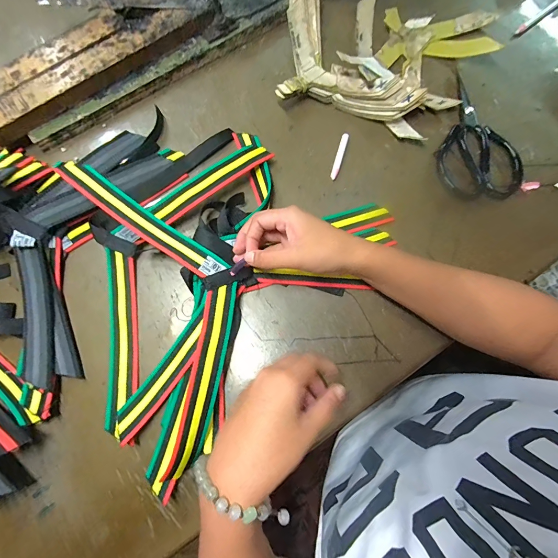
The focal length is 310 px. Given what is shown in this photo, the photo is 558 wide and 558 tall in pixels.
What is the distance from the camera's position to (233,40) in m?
0.422

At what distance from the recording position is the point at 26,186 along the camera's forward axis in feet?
1.182

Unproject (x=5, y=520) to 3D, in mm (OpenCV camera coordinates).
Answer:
(-266, 235, 300)

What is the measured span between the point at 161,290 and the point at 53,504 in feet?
0.758

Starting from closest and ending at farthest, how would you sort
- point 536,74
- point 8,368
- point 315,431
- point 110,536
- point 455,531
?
point 455,531, point 315,431, point 110,536, point 8,368, point 536,74

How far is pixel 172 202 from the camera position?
37.2 centimetres

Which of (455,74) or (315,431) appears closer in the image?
(315,431)

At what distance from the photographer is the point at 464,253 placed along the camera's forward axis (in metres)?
0.371

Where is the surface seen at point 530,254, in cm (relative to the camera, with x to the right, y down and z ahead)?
(29.8, -2.9, 36.6)

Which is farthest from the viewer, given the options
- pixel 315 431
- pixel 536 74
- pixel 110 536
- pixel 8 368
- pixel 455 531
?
pixel 536 74

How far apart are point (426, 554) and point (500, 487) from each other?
61 mm

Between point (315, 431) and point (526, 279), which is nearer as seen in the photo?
point (315, 431)

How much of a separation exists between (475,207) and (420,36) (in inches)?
10.24

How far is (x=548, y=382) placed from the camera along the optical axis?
0.254 m

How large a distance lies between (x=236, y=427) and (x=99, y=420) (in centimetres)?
19.4

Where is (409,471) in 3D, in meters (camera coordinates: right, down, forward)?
(0.102, 0.150, 0.241)

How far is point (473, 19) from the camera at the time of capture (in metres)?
0.442

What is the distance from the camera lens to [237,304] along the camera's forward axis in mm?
346

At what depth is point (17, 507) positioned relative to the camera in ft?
0.992

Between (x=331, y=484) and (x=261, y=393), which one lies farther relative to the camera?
(x=331, y=484)

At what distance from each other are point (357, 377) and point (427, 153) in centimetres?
29.6

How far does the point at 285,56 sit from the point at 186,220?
0.862ft

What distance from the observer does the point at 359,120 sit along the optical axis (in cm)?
40.5
